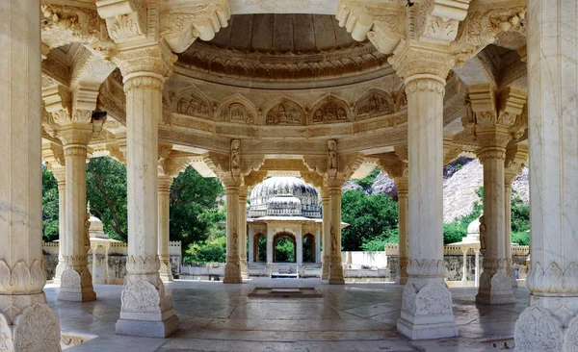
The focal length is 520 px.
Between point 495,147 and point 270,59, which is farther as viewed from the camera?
point 270,59

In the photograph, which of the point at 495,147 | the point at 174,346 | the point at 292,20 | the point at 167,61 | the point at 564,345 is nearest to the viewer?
the point at 564,345

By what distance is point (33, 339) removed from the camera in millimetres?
4457

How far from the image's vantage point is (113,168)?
3431 cm

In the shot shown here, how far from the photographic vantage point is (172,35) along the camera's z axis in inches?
321

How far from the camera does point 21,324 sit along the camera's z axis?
4379mm

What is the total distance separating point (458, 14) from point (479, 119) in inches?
191

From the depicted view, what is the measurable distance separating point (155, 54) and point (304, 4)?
2.52 metres

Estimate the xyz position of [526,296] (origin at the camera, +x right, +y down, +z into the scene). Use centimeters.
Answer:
(606, 309, 1337)

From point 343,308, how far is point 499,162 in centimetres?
491

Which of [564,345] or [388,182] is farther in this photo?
[388,182]

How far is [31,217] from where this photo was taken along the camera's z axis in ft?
15.3

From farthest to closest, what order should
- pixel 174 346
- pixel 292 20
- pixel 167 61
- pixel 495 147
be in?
pixel 292 20 > pixel 495 147 > pixel 167 61 > pixel 174 346

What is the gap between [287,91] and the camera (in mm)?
17094

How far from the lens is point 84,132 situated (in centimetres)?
1238

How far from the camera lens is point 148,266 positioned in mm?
7824

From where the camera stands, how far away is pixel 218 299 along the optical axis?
12.8m

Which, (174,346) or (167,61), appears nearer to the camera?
(174,346)

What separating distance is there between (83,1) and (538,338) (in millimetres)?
7931

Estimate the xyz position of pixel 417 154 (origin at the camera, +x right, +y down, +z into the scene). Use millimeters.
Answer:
(1965, -331, 7996)

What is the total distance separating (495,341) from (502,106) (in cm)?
645

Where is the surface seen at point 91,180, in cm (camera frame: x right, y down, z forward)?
(-1290, 28, 3409)

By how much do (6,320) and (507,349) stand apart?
19.8 ft
